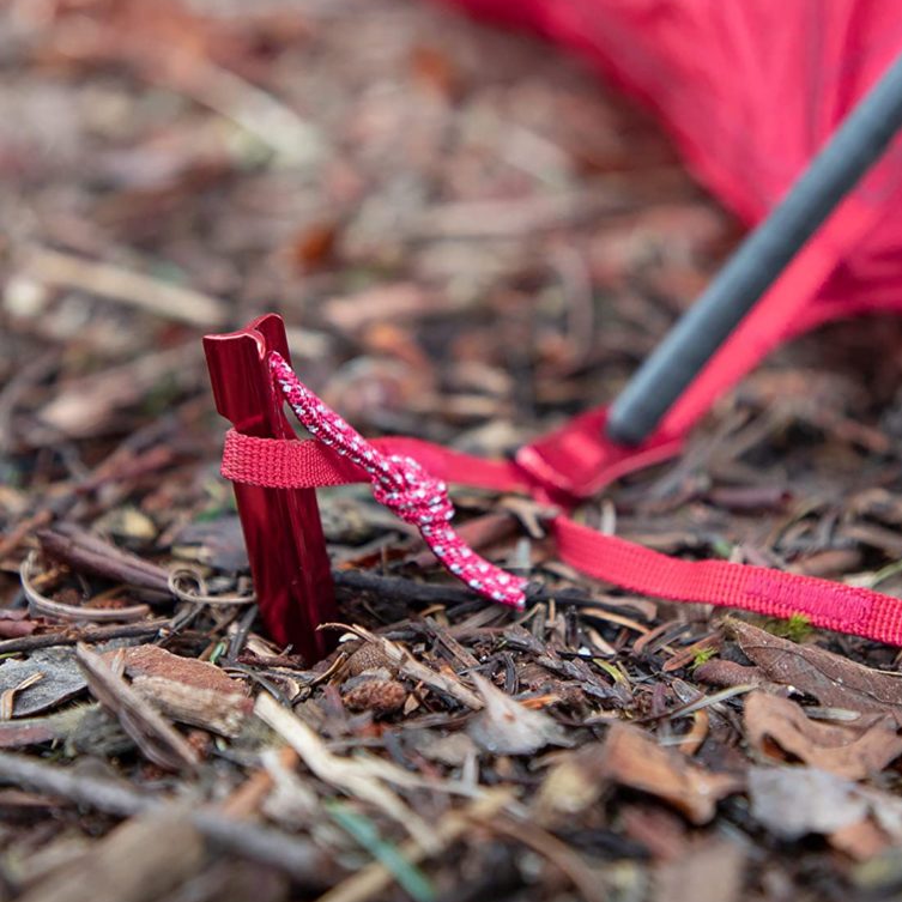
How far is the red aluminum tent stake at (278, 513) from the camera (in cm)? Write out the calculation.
Endpoints: (243, 329), (308, 664)
Actual size ≈ 5.8 cm
Size in pixels = sqrt((308 - 243)^2 + (664 - 329)^2) = 341 px
Focal length ≈ 2740 px
Depth = focal length * actual size / size in pixels = 2740 * 5.8 / 341 = 46.6 cm
